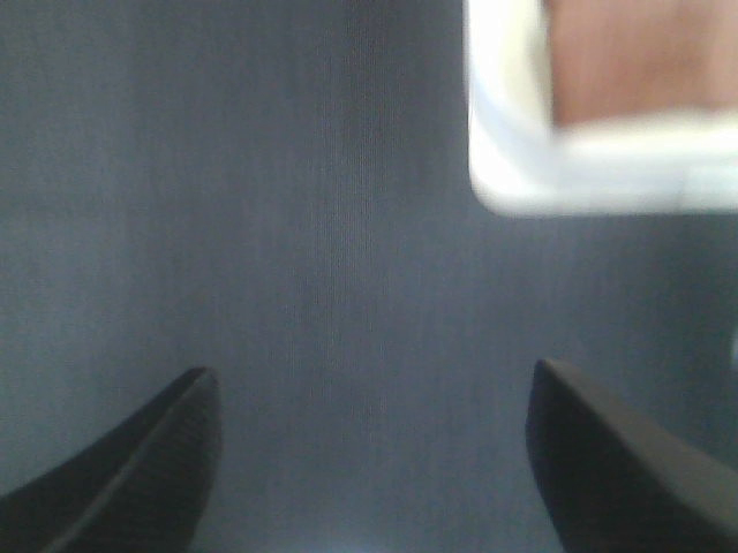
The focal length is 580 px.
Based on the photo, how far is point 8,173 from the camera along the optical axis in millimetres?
437

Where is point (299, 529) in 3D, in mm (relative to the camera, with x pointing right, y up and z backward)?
(-47, -185, -394)

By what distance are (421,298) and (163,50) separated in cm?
26.5

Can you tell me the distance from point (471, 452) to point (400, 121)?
0.231 metres

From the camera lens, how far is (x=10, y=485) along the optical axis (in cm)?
41.9

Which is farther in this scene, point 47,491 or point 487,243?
point 487,243

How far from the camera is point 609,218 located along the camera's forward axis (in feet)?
1.267

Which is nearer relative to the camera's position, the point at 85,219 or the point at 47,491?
the point at 47,491

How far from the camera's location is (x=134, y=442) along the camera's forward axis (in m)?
0.086

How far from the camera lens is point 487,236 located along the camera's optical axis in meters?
0.395

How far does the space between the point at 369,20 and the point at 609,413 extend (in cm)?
38.0

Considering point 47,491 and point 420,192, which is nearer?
point 47,491

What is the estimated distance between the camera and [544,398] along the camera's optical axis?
10.9 cm

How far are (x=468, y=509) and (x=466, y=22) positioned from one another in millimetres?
332

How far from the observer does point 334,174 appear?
1.348 feet

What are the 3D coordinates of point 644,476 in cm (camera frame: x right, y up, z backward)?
(3.6, -2.9, -7.6)

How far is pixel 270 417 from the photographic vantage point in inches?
15.82

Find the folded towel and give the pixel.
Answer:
(640,58)
